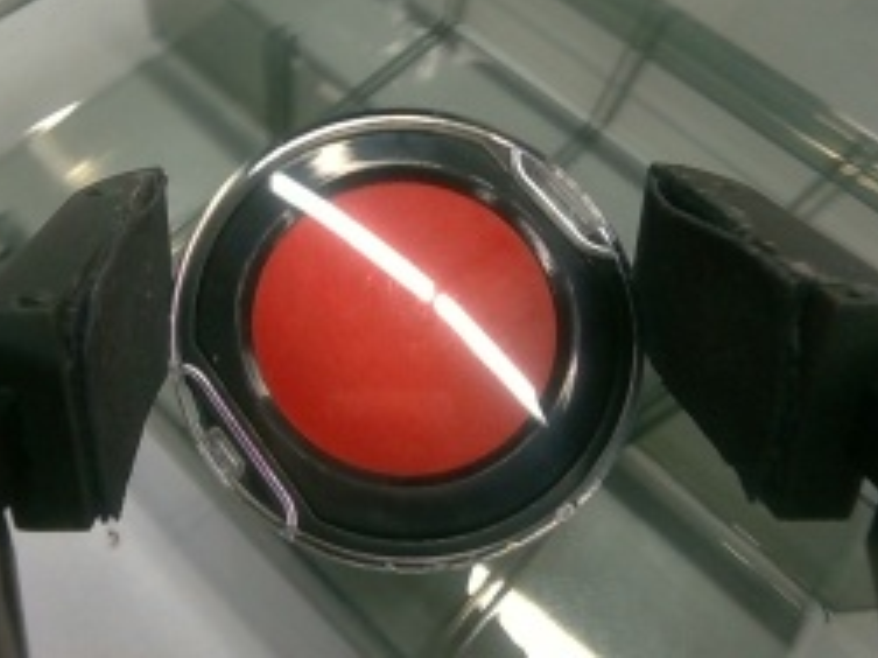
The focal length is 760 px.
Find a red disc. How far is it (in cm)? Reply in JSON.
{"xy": [404, 306], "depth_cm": 8.9}
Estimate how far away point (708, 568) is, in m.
0.142
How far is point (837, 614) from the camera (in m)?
0.137
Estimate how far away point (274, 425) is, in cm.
8.6
